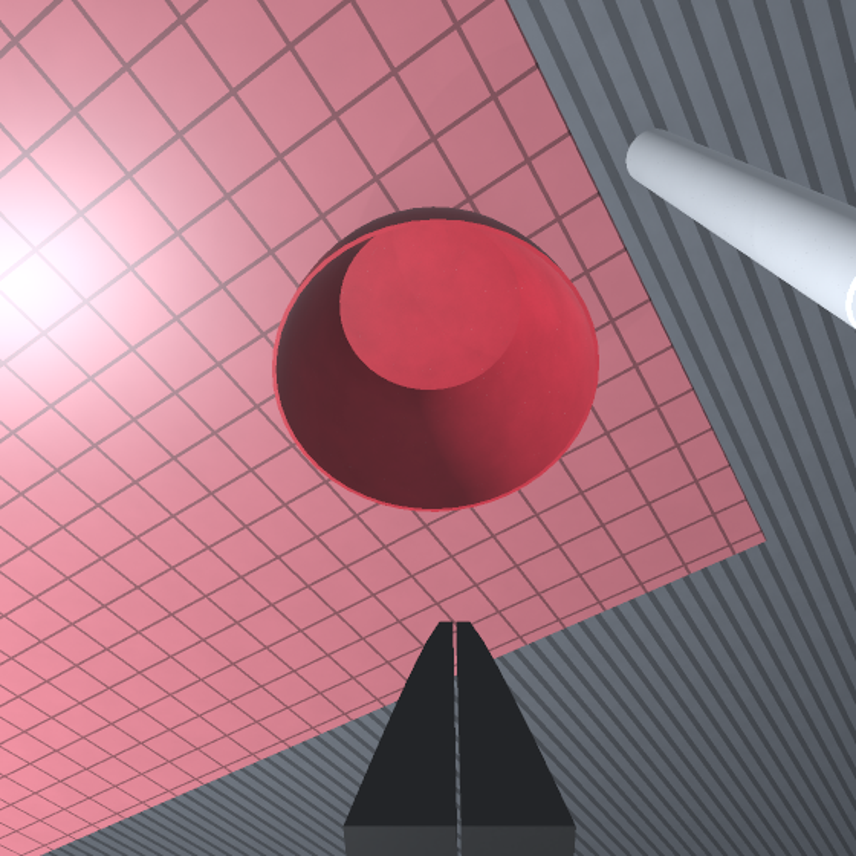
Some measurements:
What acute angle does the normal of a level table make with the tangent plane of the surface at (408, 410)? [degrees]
About 19 deg
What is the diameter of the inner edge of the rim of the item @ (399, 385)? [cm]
About 22.3 cm
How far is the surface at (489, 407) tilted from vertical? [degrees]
About 17 deg
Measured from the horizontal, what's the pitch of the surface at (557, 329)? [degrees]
About 76 deg
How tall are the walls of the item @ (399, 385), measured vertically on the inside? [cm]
About 14.1 cm
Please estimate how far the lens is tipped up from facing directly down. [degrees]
About 32 deg
